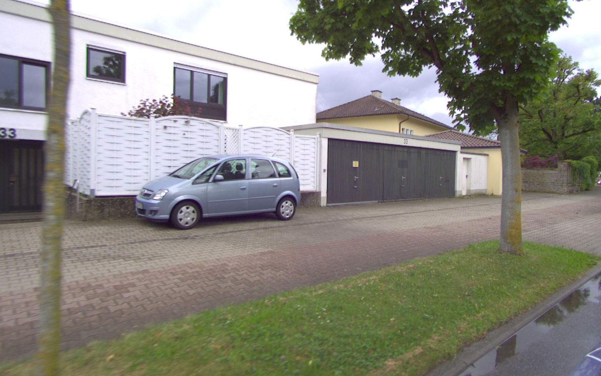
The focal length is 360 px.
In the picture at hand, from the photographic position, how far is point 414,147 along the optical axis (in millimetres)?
16090

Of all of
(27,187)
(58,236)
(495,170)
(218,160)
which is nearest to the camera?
(58,236)

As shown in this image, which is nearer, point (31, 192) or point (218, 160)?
point (218, 160)

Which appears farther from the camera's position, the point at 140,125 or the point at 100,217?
the point at 140,125

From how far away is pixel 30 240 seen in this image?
6257mm

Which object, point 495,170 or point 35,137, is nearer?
point 35,137

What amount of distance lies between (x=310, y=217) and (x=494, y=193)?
15.5 meters

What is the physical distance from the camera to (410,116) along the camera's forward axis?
33551mm

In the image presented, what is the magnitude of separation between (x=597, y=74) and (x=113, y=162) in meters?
36.9

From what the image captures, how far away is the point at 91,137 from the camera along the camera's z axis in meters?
8.21

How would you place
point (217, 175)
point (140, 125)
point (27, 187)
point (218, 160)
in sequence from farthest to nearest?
point (27, 187), point (217, 175), point (140, 125), point (218, 160)

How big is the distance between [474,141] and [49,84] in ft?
69.6

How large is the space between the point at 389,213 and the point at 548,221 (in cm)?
465

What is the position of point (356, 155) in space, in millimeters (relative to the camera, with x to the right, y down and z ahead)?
(2139, -1168, 13751)

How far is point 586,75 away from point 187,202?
35.6 meters

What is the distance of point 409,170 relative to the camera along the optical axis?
630 inches

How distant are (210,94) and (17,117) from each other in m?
7.06

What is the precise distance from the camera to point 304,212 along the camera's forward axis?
10598mm

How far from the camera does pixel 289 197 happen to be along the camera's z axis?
30.9 feet

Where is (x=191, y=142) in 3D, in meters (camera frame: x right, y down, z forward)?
(-2.91, -1.17, 9.72)

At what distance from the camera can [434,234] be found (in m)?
7.95

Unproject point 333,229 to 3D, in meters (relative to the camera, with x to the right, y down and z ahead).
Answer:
(0.75, 0.90, 8.19)

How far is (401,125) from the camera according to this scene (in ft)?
105
